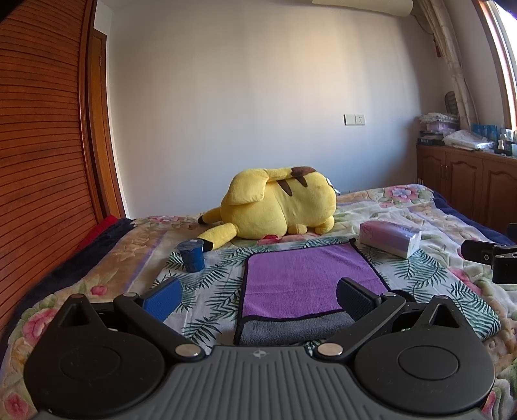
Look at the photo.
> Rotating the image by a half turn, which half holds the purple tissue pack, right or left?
left
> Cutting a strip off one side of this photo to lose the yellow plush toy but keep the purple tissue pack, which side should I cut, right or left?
left
